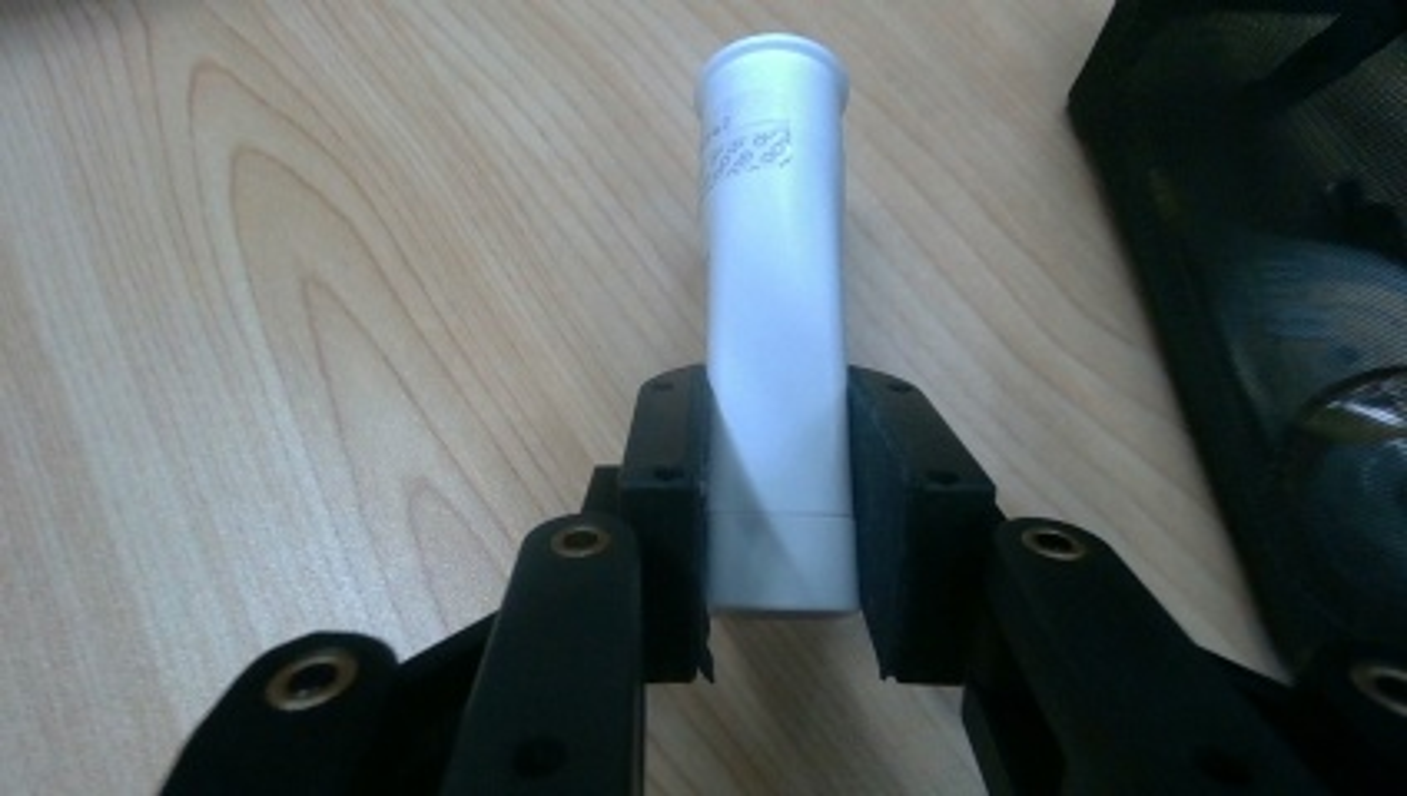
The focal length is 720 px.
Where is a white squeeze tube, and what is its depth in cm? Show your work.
Pixel: (774, 84)
Edge pixels: (712, 326), (842, 323)
Span in the image = sqrt((842 - 712)^2 + (326 - 323)^2) = 130 px
Actual span: about 1.9 cm
Distance from the camera = focal length * actual span / span in the image = 720 * 1.9 / 130 = 10.5 cm
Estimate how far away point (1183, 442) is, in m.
0.14
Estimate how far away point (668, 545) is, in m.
0.08
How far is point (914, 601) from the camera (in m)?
0.08
